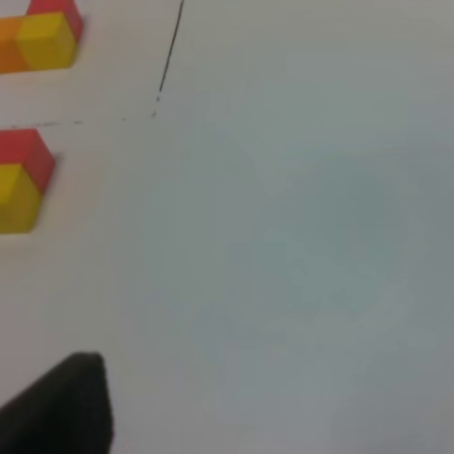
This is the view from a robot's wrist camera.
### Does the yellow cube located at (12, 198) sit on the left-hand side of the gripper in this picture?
yes

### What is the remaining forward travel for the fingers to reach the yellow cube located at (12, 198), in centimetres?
30.5 cm more.

